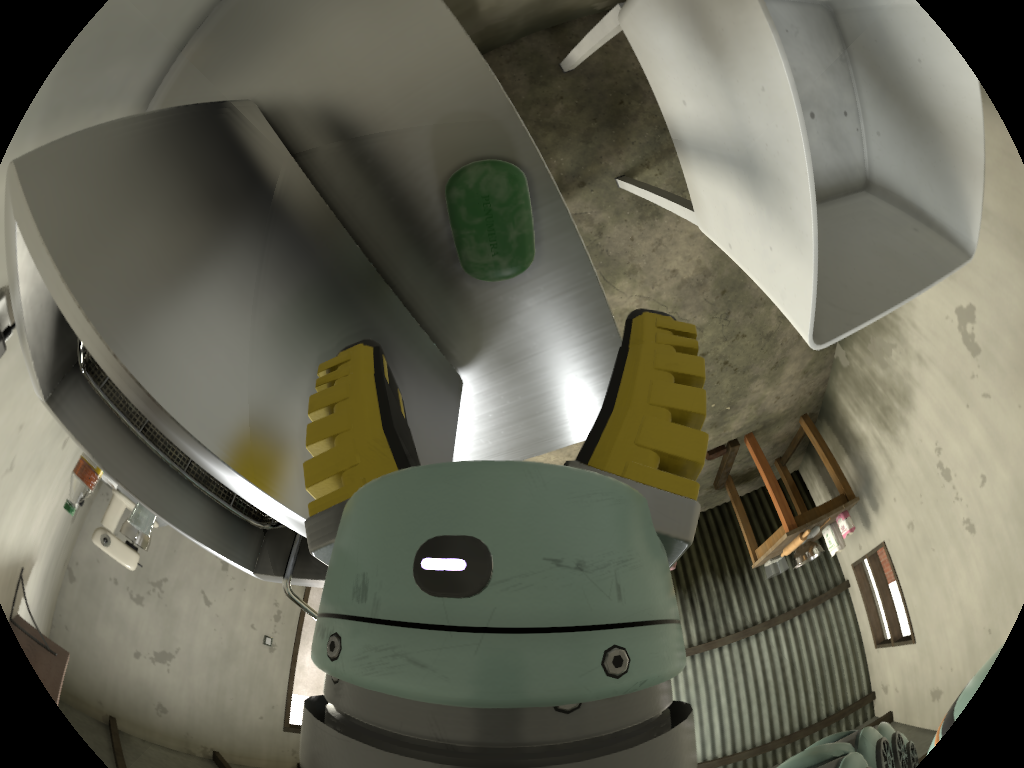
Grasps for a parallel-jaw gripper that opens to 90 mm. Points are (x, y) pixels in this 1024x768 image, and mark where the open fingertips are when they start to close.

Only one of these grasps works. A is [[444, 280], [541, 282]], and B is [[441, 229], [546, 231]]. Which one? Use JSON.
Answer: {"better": "B", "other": "slips"}

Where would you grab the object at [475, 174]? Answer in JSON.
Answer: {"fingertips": [[440, 225], [546, 210]]}

